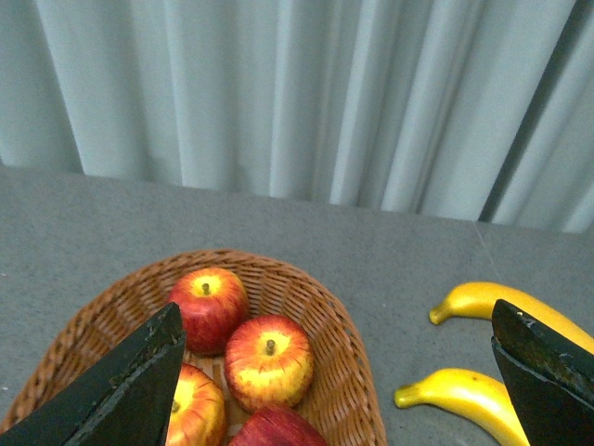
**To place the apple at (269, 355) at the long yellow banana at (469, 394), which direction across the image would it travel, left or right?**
Right.

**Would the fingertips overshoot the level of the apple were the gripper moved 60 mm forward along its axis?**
No.

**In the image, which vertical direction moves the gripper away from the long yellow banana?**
Up.

